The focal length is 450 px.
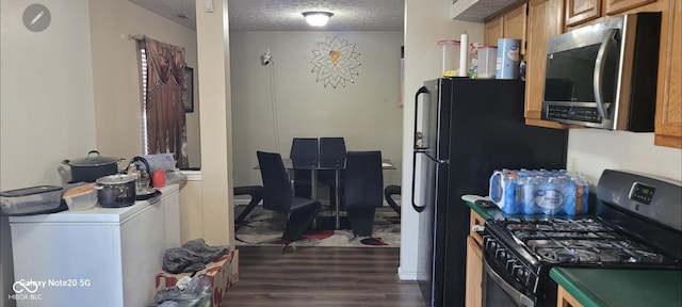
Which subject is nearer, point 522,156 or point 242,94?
point 522,156

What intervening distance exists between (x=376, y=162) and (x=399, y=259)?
962 millimetres

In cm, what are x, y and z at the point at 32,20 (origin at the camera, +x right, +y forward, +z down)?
(-164, 239, -70)

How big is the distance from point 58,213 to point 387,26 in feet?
13.7

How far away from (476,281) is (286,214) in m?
3.42

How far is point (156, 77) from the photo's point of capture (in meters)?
4.27

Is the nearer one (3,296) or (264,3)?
(3,296)

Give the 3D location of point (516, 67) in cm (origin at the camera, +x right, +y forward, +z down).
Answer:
(99, 255, -48)

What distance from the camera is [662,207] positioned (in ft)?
5.16

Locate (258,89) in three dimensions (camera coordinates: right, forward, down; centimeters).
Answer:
(-109, 596, -85)

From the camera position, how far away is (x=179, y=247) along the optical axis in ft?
10.1

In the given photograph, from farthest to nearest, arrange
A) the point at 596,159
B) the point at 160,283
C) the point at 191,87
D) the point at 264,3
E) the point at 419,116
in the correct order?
the point at 191,87
the point at 264,3
the point at 419,116
the point at 160,283
the point at 596,159

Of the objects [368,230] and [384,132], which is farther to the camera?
[384,132]

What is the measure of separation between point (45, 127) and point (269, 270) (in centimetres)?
195

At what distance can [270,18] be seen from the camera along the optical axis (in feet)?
16.3

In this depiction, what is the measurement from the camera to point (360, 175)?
14.6ft

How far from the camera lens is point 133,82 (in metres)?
3.99

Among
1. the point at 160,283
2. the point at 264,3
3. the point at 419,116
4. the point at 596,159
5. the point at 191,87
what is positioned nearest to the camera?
the point at 596,159

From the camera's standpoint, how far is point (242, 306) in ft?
10.0

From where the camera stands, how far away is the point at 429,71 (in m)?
3.33

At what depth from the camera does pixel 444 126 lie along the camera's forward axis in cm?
259

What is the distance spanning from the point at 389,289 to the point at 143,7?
10.9 ft

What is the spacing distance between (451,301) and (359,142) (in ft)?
11.5
